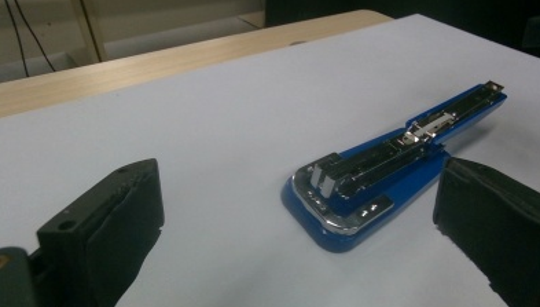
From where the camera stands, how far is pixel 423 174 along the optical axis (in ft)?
0.692

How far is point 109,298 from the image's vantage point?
0.066 metres

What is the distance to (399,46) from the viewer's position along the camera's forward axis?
1.318 feet

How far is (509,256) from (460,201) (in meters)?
0.017

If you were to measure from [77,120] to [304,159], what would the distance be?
0.586 feet

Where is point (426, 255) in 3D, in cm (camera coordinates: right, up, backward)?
(9.2, -6.0, -17.5)

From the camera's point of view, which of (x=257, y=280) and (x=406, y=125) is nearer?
(x=257, y=280)

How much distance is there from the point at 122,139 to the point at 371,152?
0.579ft

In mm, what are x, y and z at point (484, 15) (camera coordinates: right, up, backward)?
(480, 308, -664)

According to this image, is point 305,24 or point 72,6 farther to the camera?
point 72,6

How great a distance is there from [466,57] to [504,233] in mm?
417

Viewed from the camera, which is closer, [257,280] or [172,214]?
[257,280]

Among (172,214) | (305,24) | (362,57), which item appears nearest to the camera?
(172,214)

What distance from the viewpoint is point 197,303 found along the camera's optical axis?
14.4 cm

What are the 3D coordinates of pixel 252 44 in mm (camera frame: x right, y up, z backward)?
(-25, 151, -414)

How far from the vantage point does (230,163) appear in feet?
0.702

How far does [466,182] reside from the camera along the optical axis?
0.079m

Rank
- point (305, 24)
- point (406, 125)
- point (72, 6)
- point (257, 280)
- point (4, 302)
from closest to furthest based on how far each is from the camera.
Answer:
1. point (4, 302)
2. point (257, 280)
3. point (406, 125)
4. point (305, 24)
5. point (72, 6)

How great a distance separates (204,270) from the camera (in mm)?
156

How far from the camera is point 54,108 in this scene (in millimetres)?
239

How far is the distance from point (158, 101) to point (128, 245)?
0.208m

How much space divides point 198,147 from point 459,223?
17.6cm

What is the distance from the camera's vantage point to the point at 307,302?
0.489ft
